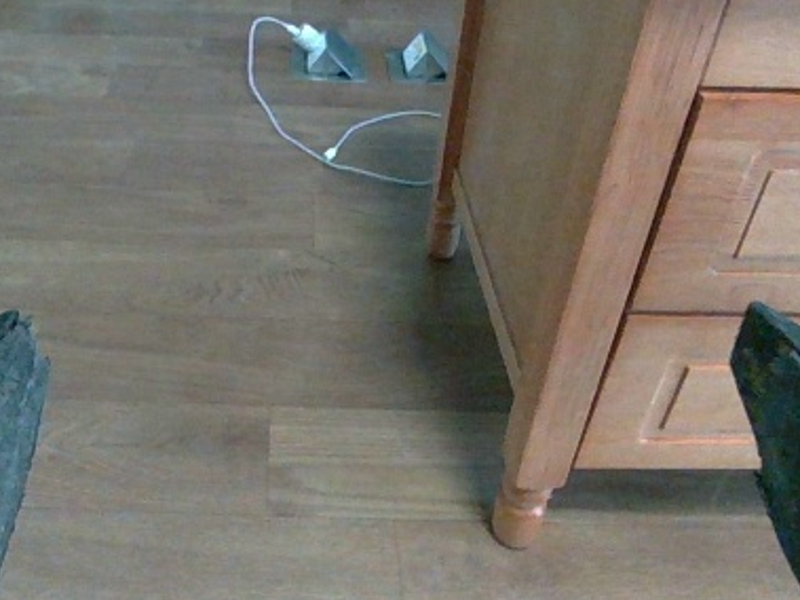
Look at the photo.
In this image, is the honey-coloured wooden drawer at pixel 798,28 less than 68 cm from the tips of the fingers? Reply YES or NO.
YES.
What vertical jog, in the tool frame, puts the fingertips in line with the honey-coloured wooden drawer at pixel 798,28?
Down: 7.0 cm.
